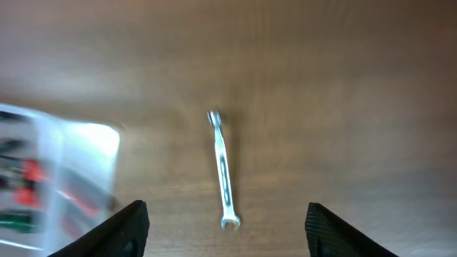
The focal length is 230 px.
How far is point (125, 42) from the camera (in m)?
0.253
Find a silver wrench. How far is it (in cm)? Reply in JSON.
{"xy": [229, 218], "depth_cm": 24.1}
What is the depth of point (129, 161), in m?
0.254
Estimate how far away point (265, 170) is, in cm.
24.1
